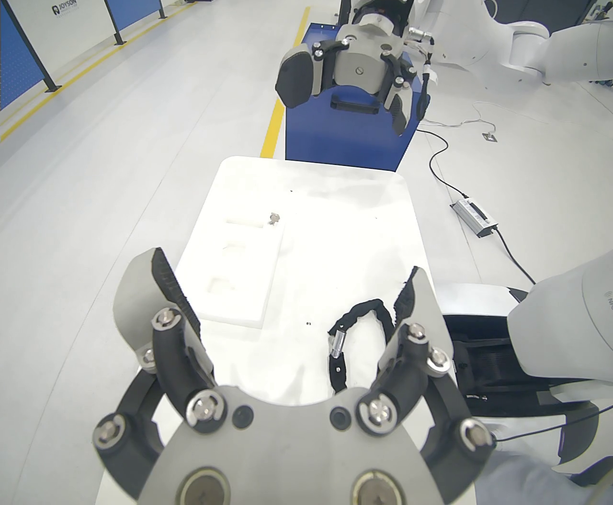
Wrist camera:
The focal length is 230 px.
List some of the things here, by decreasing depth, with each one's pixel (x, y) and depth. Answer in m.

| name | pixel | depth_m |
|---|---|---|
| silver power adapter | [479, 221] | 1.414 |
| white foam tray | [230, 281] | 0.476 |

